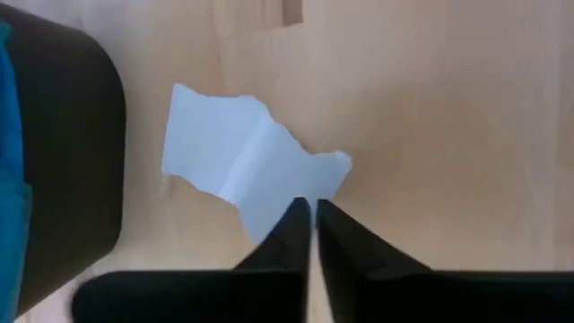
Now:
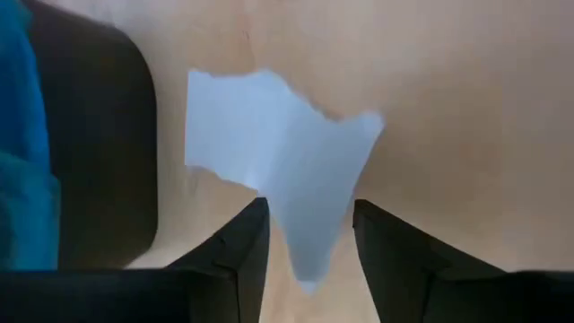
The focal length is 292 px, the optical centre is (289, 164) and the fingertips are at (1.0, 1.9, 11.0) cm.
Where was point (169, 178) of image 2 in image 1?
[137, 183]
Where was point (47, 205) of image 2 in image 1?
[19, 210]
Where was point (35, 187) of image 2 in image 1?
[6, 194]
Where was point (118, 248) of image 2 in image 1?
[82, 252]
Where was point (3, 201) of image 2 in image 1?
out of view
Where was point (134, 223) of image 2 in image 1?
[97, 227]
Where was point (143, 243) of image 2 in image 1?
[107, 247]
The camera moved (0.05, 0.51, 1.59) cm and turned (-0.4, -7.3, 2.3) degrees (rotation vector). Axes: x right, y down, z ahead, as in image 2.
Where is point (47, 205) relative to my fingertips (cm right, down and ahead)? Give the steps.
In image 1: (19, 210)
Lens distortion: small
With the camera's turn undone = (19, 210) rotated by (0.4, 7.3, -2.3) degrees = (83, 213)
Shift in x = 83 - 47 = 36 px
Pixels from centre = 83 - 289 = -206 px
Depth = (focal length * move right - pixels from centre * move ahead) / shift = (292 * 0.05 - (-206) * 1.59) / 36 = (14.6 - (-327.54)) / 36 = 342.14 / 36 = 9.5 cm
Right of the camera = (x - centre x) * depth / focal length = (47 - 289) * 9.5 / 292 = -7.9 cm
Down from the camera = (y - centre y) * depth / focal length = (205 - 164) * 9.5 / 292 = 1.3 cm
Offset = (right, down, depth) - fingertips = (-7.9, 1.3, 9.5) - (1.0, 1.9, 11.0) = (-8.9, -0.6, -1.5) cm
Is that point where the fingertips would close? no
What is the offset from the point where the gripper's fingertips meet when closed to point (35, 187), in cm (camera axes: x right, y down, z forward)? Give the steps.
In image 1: (6, 194)
Lens distortion: small
With the camera's turn undone = (6, 194) rotated by (0.4, 7.3, -2.3) degrees = (72, 198)
Shift in x = 72 - 35 = 37 px
Pixels from centre = 72 - 289 = -217 px
Depth = (focal length * move right - pixels from centre * move ahead) / shift = (292 * 0.05 - (-217) * 1.59) / 37 = (14.6 - (-345.03)) / 37 = 359.63 / 37 = 9.7 cm
Right of the camera = (x - centre x) * depth / focal length = (35 - 289) * 9.7 / 292 = -8.4 cm
Down from the camera = (y - centre y) * depth / focal length = (187 - 164) * 9.7 / 292 = 0.8 cm
Offset = (right, down, depth) - fingertips = (-8.4, 0.8, 9.7) - (1.0, 1.9, 11.0) = (-9.4, -1.1, -1.3) cm
Is that point where the fingertips would close? no
